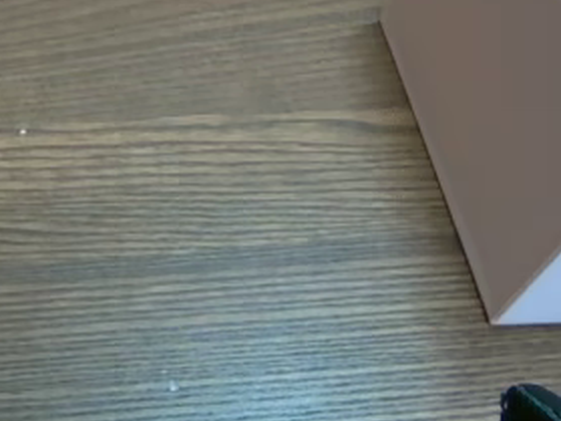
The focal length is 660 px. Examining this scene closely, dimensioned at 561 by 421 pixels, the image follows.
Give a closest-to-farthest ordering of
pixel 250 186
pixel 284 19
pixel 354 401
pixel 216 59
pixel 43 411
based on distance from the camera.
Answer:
pixel 43 411 → pixel 354 401 → pixel 250 186 → pixel 216 59 → pixel 284 19

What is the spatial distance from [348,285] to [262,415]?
0.208 ft

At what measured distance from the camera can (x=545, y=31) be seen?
0.223 meters

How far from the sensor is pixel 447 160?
0.956ft

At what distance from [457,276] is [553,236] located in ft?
0.180

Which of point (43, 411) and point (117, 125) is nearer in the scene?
point (43, 411)

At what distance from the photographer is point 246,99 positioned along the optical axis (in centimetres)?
31.1

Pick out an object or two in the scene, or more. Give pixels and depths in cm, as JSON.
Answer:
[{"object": "box", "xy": [541, 154], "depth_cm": 22.7}]

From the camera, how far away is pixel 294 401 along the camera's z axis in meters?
0.227

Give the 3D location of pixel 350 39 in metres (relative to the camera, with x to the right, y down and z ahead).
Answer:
(0.036, -0.091, 0.353)

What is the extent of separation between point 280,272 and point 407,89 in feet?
0.423

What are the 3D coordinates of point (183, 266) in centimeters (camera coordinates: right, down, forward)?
(-3.8, 2.1, 25.0)

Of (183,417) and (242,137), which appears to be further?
(242,137)

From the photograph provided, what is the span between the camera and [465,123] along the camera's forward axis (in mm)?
275

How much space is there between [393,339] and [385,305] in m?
0.014

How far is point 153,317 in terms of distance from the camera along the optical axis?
0.771 feet

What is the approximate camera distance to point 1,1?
0.326 metres

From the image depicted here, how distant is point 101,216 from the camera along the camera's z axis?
0.841 feet
